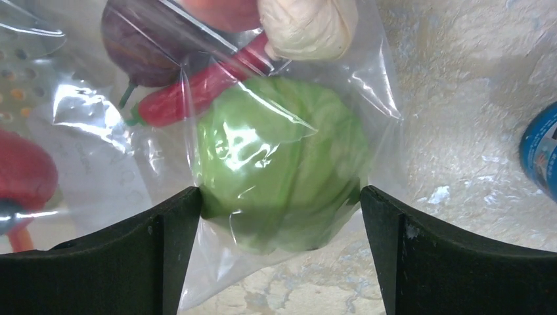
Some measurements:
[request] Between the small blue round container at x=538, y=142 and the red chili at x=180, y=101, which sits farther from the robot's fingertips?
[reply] the small blue round container
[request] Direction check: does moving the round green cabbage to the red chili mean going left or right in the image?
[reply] left
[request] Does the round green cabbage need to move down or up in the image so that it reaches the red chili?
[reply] up
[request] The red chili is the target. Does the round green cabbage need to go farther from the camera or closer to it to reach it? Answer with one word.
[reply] farther
